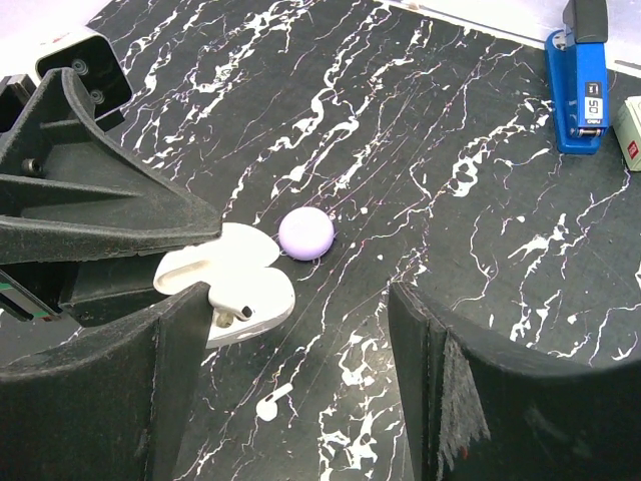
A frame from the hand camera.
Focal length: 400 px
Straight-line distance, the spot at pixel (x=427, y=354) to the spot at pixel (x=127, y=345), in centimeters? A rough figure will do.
7
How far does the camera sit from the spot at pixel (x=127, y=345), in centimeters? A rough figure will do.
8
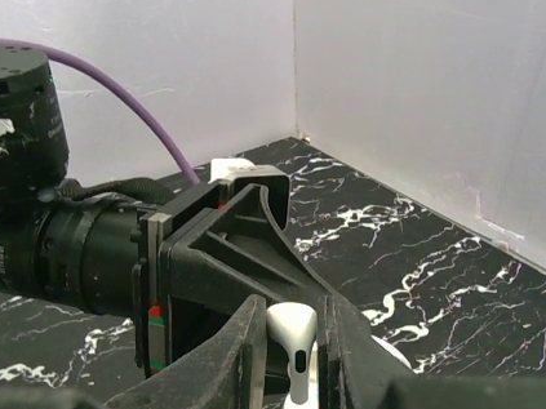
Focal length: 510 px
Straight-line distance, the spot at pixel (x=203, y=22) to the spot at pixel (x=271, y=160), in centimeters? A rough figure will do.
21
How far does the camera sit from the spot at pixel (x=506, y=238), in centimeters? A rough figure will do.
59
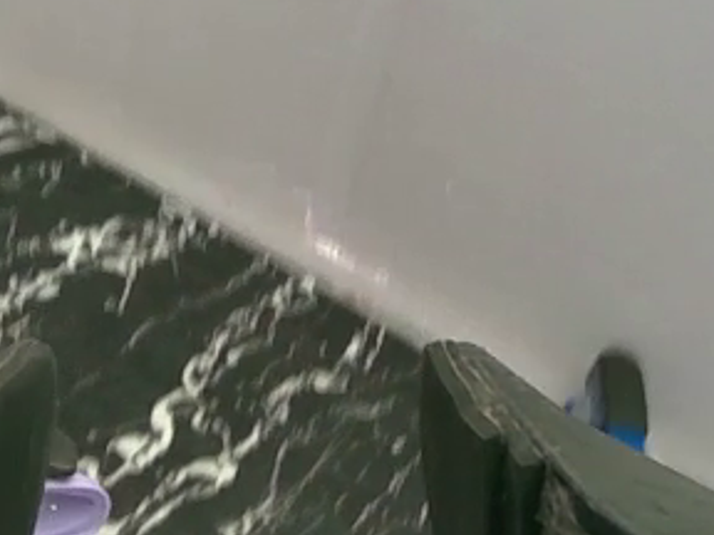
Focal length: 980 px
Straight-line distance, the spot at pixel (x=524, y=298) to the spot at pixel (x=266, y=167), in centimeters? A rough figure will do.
21
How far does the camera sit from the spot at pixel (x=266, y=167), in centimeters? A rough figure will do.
71
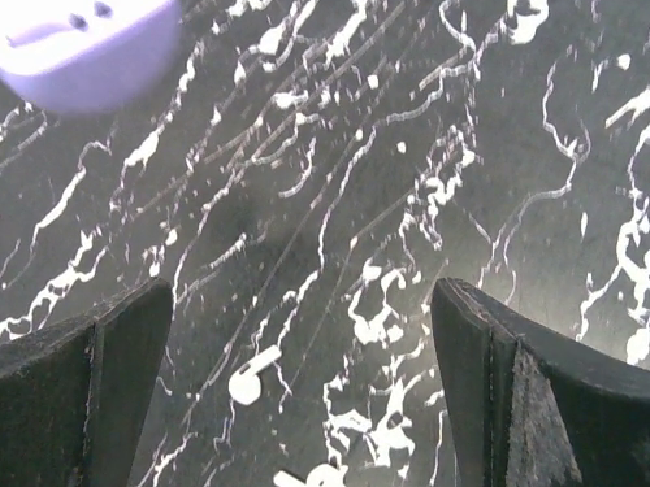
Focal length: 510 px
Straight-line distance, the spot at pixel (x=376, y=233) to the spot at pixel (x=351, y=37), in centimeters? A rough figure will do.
13
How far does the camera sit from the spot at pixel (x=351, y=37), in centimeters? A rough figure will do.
32
